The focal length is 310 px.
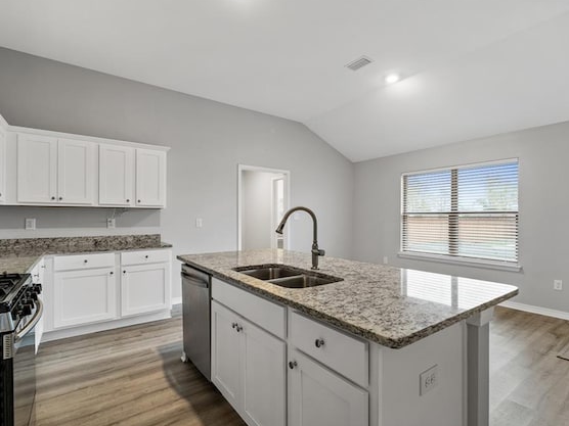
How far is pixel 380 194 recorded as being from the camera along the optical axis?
5.95 metres

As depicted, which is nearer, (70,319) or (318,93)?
(70,319)

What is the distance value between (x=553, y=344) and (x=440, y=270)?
2176mm

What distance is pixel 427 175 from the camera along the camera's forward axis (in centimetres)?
526

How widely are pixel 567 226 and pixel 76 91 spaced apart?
6.13m

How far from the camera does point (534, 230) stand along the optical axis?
3.90 metres

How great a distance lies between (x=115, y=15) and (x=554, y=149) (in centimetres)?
510

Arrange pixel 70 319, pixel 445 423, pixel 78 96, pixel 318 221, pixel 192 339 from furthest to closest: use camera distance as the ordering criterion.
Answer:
pixel 318 221
pixel 78 96
pixel 70 319
pixel 192 339
pixel 445 423

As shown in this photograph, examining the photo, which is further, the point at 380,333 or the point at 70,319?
the point at 70,319

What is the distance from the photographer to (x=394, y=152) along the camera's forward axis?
18.4 feet

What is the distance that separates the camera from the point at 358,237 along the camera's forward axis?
251 inches

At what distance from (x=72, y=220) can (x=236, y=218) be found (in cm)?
211

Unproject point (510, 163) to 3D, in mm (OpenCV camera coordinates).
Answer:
(3178, -691, 4188)

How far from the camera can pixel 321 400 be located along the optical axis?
1178mm

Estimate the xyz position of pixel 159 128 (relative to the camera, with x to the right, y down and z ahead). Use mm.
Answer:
(-1694, -1154, 4208)

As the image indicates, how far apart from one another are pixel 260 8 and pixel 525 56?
8.98 feet

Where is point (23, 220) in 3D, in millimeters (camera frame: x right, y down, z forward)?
(-2778, 75, 3358)

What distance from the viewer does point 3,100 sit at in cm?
333

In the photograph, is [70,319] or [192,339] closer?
[192,339]

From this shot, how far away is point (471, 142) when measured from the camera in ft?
15.0

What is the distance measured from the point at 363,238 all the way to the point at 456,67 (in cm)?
358

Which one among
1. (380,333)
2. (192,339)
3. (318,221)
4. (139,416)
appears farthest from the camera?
(318,221)

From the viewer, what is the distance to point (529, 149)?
3.97 metres
